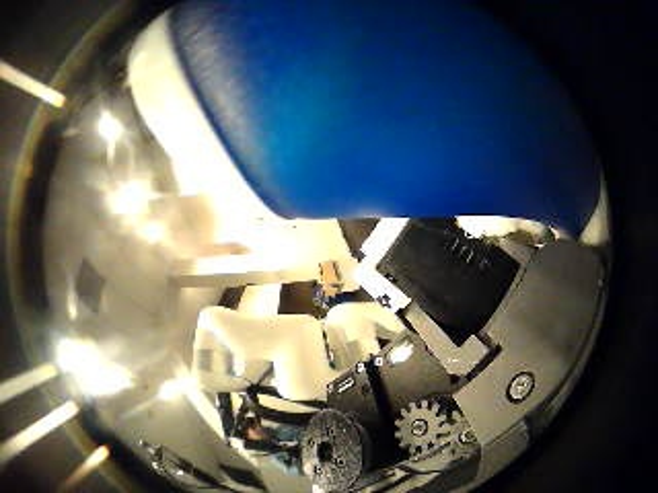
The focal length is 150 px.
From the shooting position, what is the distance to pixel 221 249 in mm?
2892

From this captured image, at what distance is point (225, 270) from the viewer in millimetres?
2257

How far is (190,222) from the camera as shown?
2386 millimetres

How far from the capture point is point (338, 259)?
2735 mm

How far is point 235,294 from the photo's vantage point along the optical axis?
11.049 ft

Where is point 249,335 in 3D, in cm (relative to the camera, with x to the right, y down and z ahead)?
(-12.7, 14.7, 20.7)

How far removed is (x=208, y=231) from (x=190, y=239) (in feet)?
1.659

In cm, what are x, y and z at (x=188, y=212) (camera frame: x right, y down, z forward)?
(-267.6, -57.5, 225.8)

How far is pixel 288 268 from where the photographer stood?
2.491 metres

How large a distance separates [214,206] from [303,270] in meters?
1.982

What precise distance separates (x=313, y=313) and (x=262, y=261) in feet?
6.420

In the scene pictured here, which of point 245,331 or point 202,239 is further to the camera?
point 202,239

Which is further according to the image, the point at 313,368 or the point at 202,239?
the point at 202,239

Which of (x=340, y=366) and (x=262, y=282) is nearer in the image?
(x=340, y=366)

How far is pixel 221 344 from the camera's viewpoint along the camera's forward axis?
20.9 cm

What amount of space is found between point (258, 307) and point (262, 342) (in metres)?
3.633

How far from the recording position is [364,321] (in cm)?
26.7

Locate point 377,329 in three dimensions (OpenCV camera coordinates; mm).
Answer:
(92, 169, 273)

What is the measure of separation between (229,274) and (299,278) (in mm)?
1187

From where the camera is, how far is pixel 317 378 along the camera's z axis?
0.182 metres

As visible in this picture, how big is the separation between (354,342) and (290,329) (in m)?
0.111
